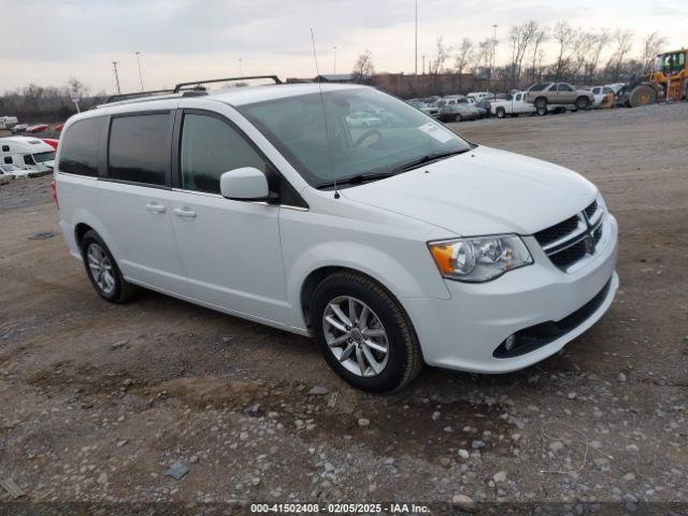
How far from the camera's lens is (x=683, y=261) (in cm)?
513

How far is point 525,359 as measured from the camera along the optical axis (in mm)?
3098

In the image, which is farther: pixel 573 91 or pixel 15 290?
pixel 573 91

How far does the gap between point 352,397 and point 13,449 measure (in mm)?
2042

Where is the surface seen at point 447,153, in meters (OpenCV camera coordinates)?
(0.74, -0.75, 4.18)

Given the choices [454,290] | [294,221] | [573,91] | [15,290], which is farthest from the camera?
[573,91]

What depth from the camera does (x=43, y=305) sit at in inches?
235

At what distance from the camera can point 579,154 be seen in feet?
45.8

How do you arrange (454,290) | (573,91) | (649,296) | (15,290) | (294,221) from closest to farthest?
(454,290) < (294,221) < (649,296) < (15,290) < (573,91)

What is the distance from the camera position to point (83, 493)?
3.00 metres

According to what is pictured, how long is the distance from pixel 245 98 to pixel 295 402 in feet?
6.96

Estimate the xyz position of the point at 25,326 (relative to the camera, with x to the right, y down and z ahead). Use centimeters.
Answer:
(-298, 64, 546)

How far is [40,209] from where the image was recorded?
13.4m

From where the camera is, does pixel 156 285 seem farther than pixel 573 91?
No

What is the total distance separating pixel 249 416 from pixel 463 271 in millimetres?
1553

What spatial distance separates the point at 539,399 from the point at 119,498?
7.53ft

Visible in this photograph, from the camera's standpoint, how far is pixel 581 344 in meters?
3.83

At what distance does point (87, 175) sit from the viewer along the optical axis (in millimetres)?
5340

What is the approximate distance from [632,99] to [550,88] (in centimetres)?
498

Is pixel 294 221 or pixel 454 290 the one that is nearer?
pixel 454 290

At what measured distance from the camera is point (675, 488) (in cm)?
256

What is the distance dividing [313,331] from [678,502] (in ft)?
6.93

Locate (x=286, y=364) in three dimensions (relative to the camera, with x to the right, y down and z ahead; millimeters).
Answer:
(-399, 742, 4047)
